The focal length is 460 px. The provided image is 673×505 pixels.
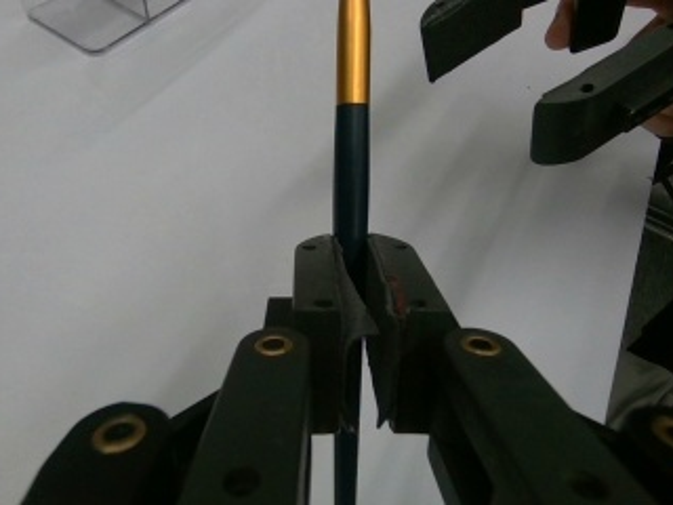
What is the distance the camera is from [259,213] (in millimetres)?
216

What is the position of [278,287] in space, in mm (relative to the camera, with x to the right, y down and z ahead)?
(-26, 15, 198)

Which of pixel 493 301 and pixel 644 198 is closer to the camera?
pixel 493 301

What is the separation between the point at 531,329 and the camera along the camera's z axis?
210mm

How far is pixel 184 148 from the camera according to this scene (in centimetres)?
22.8

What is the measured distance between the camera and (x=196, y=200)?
21.4cm

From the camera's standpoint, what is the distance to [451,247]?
0.226 metres

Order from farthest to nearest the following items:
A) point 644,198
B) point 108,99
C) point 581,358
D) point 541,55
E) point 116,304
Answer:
point 541,55 > point 644,198 > point 108,99 > point 581,358 > point 116,304

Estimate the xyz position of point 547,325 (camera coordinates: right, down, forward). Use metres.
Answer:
(0.095, 0.033, 0.212)

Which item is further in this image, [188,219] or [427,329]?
[188,219]

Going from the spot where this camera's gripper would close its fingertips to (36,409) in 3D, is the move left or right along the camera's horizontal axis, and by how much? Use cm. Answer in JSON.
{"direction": "left", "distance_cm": 11.0}

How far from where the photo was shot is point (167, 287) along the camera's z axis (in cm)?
18.9

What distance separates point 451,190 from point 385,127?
5.2 centimetres

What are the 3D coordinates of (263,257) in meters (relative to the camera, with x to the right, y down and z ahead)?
(-0.033, 0.002, 0.205)

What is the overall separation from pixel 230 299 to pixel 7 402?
0.088m

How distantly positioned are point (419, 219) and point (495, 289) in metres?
0.048

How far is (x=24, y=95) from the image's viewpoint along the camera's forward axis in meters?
0.228

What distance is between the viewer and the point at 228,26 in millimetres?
283

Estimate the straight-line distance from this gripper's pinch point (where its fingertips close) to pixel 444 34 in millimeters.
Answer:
99

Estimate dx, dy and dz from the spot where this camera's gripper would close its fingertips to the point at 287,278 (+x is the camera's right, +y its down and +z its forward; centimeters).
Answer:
(-2.4, 0.4, 8.7)

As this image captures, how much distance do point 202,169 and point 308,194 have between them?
5.4 cm

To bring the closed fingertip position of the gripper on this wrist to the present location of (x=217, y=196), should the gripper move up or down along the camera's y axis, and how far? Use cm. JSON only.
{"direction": "up", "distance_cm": 3.4}

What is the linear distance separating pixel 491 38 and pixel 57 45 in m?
0.235

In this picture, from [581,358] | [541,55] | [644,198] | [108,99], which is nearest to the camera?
[581,358]

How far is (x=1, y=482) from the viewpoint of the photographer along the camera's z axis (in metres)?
0.143

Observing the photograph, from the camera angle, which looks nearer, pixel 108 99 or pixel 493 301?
pixel 493 301

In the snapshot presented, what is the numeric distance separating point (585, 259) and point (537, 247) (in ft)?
0.082
